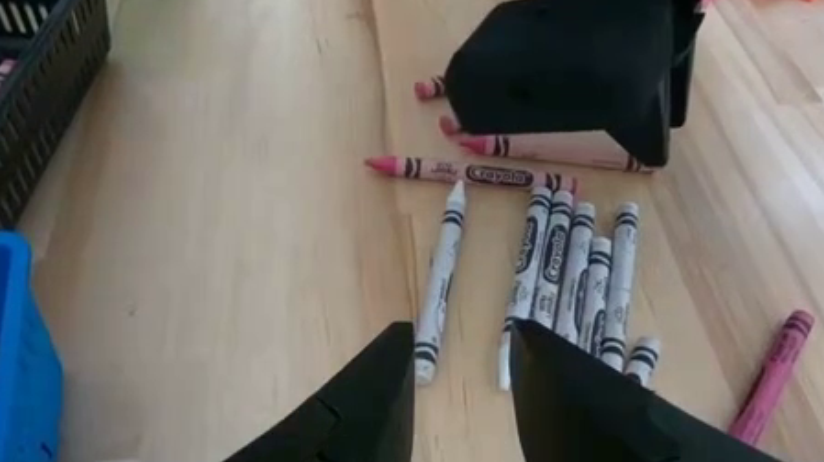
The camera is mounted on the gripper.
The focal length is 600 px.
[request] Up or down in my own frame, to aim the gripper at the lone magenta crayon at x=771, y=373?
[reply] down
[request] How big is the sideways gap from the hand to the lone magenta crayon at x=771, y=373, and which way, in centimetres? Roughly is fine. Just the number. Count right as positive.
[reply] +12
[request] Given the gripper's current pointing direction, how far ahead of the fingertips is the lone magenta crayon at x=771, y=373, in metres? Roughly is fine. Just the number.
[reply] 0.09
